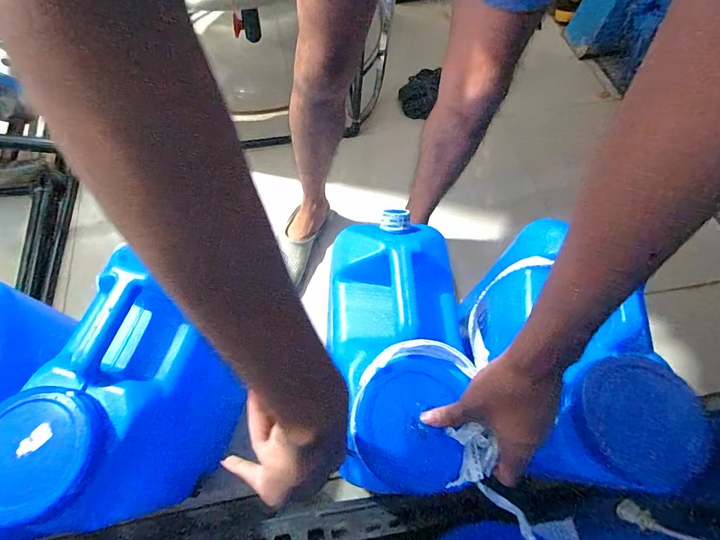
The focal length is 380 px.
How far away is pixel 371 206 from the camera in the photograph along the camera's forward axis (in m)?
1.41

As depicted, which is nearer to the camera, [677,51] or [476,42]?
[677,51]

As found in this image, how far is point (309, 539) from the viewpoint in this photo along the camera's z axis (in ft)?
1.74

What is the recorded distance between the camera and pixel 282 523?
1.777 feet

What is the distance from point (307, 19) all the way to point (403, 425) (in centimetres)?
48.1

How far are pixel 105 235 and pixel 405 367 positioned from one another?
897mm

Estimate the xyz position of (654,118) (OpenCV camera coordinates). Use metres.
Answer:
(0.158, -0.083, 0.214)

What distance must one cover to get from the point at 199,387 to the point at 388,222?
33.5 cm

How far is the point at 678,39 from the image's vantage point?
19.9cm

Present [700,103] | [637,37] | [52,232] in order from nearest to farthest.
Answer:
[700,103] → [52,232] → [637,37]

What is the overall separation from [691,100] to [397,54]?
1347mm

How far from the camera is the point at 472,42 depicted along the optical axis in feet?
1.55

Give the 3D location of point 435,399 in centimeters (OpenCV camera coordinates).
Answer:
(7.4, 12.8, 38.6)

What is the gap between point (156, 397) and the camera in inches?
16.67

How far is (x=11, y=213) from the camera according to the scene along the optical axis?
1111 mm

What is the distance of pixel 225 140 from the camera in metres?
0.16

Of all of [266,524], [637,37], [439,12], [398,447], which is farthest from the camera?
[439,12]

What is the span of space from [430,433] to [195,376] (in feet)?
1.00

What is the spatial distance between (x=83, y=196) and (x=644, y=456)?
1.20m

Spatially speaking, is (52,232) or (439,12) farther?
(439,12)

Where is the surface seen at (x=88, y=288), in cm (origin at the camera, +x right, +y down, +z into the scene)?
(-66.3, 4.3, 86.9)

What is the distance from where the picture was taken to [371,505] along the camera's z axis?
1.869ft
